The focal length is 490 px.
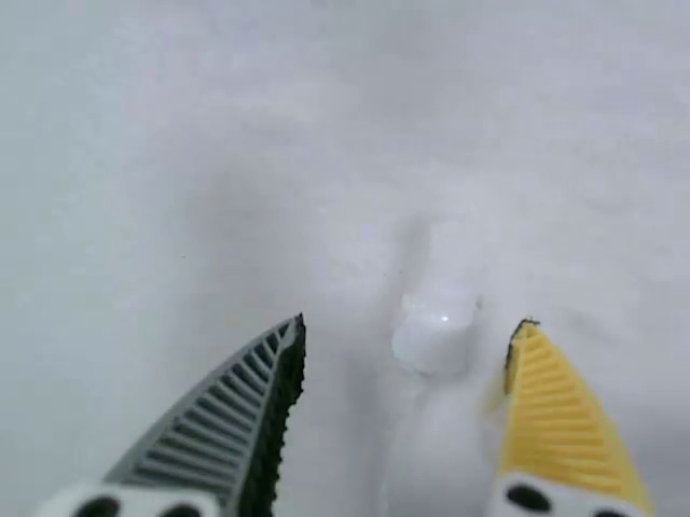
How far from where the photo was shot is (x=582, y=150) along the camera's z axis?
13.1 cm

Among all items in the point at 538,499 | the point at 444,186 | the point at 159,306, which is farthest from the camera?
the point at 159,306

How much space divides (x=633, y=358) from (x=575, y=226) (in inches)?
1.74

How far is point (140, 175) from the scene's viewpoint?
18.9 cm

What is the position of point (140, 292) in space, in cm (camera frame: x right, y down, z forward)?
(-9.0, 1.4, 21.3)

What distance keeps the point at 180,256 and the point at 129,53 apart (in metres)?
0.076

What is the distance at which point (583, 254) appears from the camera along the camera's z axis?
13.9 cm

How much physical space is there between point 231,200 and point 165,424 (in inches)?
3.94

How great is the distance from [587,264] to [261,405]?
9.9 cm

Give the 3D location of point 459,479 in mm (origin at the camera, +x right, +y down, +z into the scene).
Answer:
(42, 81, 180)

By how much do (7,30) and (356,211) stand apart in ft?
0.530

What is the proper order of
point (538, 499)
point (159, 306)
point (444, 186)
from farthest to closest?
point (159, 306) > point (444, 186) > point (538, 499)

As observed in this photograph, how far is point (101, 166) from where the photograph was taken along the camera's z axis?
196mm

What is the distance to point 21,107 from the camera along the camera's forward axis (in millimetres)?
204

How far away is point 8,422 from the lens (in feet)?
1.058

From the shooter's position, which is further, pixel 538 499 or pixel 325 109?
pixel 325 109

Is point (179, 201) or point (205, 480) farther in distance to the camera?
point (179, 201)

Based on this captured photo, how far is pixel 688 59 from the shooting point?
0.387 feet

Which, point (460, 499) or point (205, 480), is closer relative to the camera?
point (205, 480)

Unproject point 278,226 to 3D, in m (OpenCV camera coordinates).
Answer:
(-0.024, -0.012, 0.173)

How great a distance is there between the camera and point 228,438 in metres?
0.090

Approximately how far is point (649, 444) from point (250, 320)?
14.2 centimetres

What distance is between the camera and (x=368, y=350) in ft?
0.586
